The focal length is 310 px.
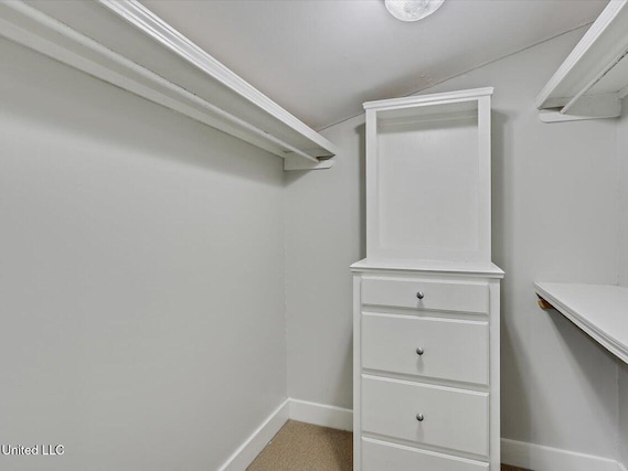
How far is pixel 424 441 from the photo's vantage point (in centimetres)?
130

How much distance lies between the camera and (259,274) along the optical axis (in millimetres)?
1719

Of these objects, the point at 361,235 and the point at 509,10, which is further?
the point at 361,235

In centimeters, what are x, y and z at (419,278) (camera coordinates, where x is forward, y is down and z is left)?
(133, 19, -47)

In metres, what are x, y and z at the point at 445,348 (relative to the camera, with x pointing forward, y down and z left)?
(1.29, 0.48, -0.56)

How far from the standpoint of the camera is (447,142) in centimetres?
160

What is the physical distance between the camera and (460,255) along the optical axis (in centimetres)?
153

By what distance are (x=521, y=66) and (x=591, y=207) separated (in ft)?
2.58

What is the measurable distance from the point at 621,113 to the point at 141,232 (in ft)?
6.86

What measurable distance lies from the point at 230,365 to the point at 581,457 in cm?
176

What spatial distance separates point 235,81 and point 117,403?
1086mm

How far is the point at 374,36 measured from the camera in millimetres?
1233

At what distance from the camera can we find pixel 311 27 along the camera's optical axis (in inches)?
44.0

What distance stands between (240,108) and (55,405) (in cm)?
107

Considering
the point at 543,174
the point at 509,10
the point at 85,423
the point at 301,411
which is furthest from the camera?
the point at 301,411

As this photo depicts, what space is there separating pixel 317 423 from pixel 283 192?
4.84 feet

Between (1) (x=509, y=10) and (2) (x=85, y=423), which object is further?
(1) (x=509, y=10)

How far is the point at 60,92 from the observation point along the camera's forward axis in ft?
2.71

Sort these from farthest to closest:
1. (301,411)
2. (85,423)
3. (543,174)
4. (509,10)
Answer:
(301,411)
(543,174)
(509,10)
(85,423)

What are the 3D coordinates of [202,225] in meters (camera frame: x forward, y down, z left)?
(1.31, -0.04, 0.47)

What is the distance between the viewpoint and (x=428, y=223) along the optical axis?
1633 mm

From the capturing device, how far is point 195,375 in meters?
1.26

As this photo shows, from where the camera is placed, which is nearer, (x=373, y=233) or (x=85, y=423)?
(x=85, y=423)
